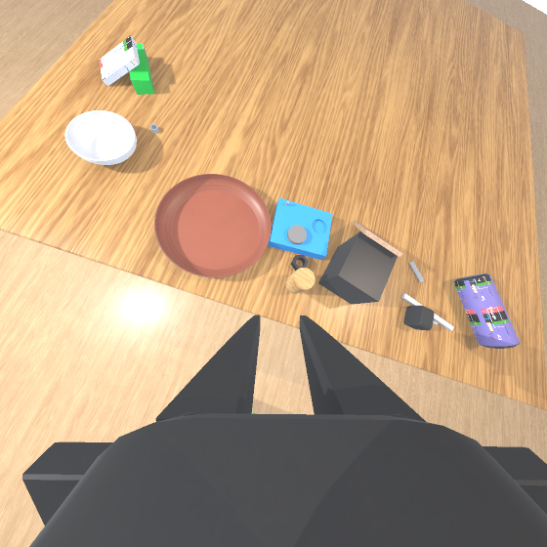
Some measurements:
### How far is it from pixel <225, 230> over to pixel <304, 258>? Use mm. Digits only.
149

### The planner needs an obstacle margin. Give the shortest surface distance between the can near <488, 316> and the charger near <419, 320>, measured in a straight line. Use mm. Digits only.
87

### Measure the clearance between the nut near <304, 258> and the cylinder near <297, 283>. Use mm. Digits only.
6

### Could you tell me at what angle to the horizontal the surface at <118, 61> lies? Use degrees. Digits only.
26

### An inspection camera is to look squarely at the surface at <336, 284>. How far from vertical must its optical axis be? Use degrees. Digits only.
90

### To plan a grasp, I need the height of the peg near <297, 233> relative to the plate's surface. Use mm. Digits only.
8

